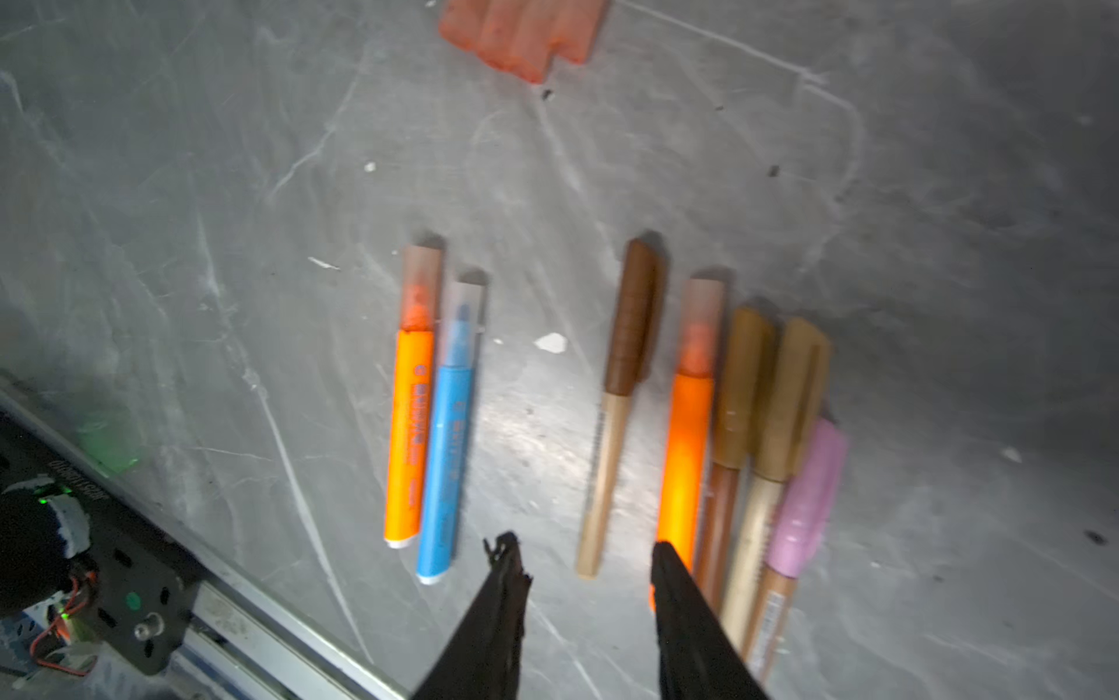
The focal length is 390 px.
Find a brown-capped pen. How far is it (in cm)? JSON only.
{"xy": [617, 394], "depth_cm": 16.0}
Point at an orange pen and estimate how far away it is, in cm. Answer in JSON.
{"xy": [409, 436], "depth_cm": 18.0}
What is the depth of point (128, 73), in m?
0.215
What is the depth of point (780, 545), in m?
0.151
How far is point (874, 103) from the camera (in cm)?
14.3
